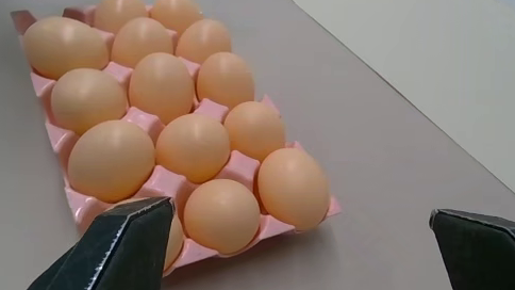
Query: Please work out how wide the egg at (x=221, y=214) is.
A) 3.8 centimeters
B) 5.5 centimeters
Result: A
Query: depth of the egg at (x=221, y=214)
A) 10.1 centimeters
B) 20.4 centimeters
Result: B
